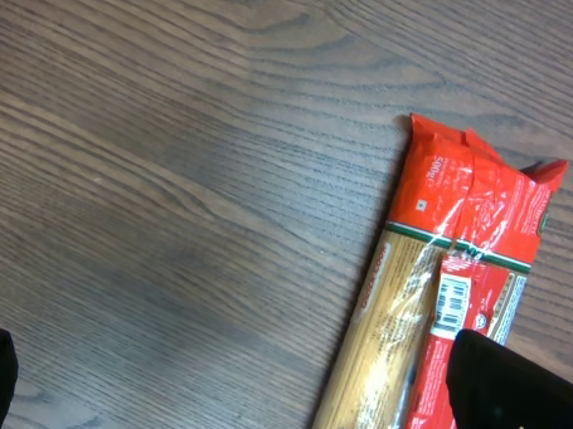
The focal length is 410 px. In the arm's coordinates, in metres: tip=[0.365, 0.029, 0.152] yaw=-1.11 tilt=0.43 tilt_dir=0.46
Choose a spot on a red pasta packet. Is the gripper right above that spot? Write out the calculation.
Red pasta packet: pixel (491, 225)
Where the gripper would land: (224, 257)
Error right in the picture ~ 0.141 m
Error up in the picture ~ 0.024 m
Picture right, in the arm's axes = (cos(yaw), sin(yaw)) = (cos(-1.11), sin(-1.11)) = (0.445, -0.896)
Picture up, in the arm's axes = (-sin(yaw), cos(yaw)) = (0.896, 0.445)
Move = error right * picture right + error up * picture up = 0.141 * (0.445, -0.896) + 0.024 * (0.896, 0.445) = (0.084, -0.116) m
New position = tip + move = (0.365, 0.029) + (0.084, -0.116) = (0.449, -0.087) m
Distance to move = sqrt(0.084**2 + (-0.116)**2) = 0.143 m
Lined up (within 0.02 m)? 0.143 >= 0.02, so no
